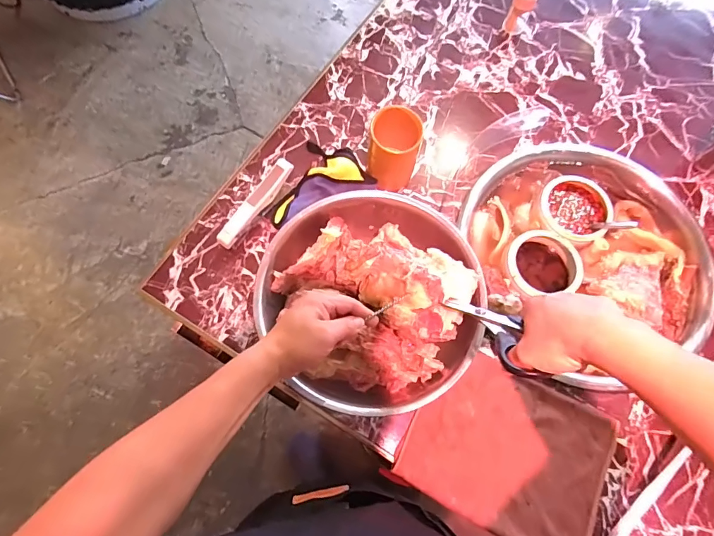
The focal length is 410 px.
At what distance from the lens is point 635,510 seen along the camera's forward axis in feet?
1.87

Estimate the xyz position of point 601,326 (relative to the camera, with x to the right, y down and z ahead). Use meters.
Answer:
(0.198, 0.048, 0.334)

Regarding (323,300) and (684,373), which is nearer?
(684,373)

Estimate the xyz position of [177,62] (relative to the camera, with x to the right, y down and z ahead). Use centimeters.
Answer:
(-80.9, -92.6, 185.5)

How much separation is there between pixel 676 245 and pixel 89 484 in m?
0.89

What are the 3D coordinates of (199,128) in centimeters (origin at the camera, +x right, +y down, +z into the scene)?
(-67.0, -59.5, 175.1)

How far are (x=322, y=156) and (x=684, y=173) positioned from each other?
26.66 inches

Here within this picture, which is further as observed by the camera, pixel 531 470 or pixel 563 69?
pixel 563 69

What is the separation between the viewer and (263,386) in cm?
41.9

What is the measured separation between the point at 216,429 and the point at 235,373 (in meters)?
0.05

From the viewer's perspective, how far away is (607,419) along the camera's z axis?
623 millimetres

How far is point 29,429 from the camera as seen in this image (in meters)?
1.37

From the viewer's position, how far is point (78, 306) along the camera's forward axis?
4.862ft

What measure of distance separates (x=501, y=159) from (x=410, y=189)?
0.599ft

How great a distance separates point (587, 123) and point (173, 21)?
1938mm

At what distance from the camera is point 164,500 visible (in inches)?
13.69

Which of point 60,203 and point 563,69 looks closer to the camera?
point 563,69

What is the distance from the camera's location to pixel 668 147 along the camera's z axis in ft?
2.58

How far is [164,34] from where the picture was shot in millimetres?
1899

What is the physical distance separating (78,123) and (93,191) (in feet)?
1.08

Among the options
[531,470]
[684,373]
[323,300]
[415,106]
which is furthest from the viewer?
[415,106]

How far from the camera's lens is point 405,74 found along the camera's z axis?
830 millimetres

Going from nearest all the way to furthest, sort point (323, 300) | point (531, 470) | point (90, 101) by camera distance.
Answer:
point (323, 300), point (531, 470), point (90, 101)
